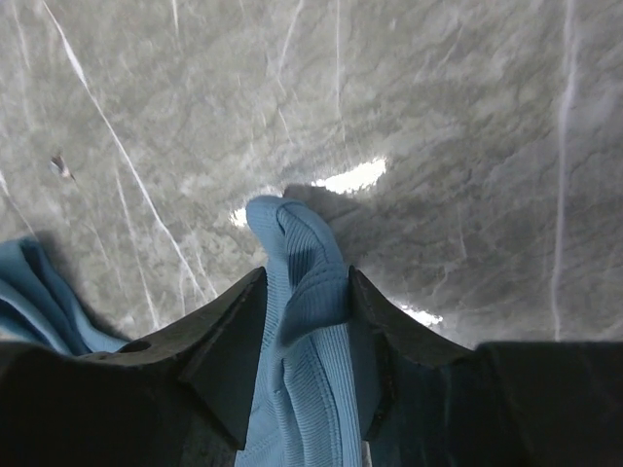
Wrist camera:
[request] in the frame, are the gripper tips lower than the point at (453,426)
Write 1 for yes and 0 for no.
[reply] 0
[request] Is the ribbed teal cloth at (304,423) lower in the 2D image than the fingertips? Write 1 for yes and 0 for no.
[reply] 1
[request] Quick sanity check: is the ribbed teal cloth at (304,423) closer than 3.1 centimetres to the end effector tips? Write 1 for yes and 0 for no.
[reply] 0
